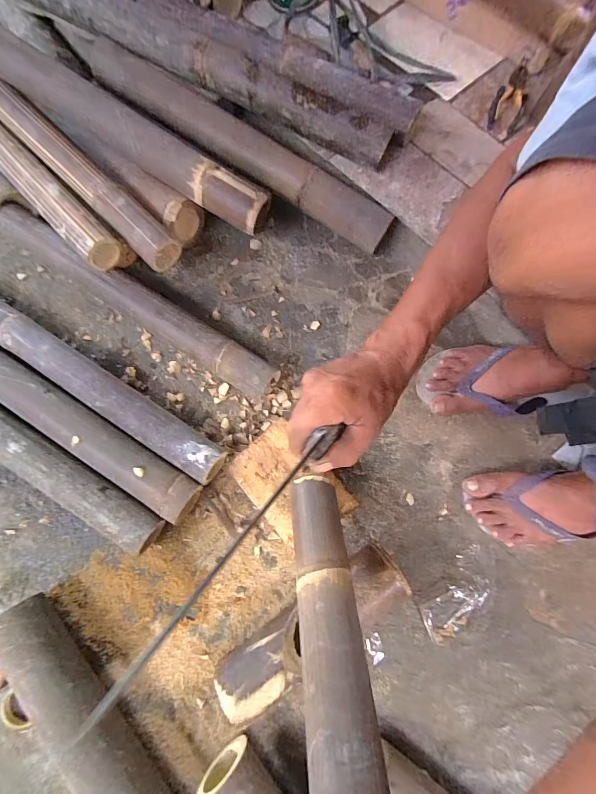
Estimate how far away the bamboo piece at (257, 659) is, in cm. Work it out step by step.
Endpoints: (294, 602), (233, 725)
Real span ≈ 18.5 cm
Span in pixels = √((294 - 233)² + (725 - 602)²) = 137 px
Focal length ≈ 350 px
Distance = focal length · real span / span in pixels = 350 · 18.5 / 137 = 47.3 cm
